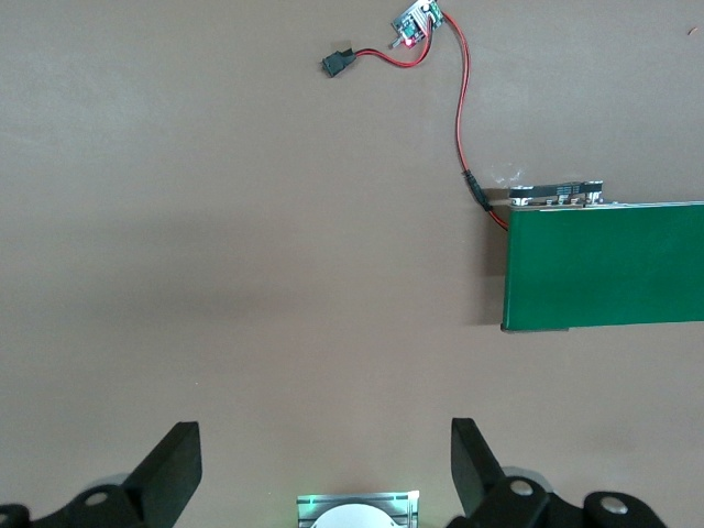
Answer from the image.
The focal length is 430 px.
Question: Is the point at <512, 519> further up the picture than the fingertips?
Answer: No.

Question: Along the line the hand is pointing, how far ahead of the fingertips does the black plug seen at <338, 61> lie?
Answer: 0.347 m.

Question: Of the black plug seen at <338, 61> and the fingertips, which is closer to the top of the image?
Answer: The black plug seen at <338, 61>.

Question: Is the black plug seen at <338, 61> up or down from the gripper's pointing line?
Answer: Up.

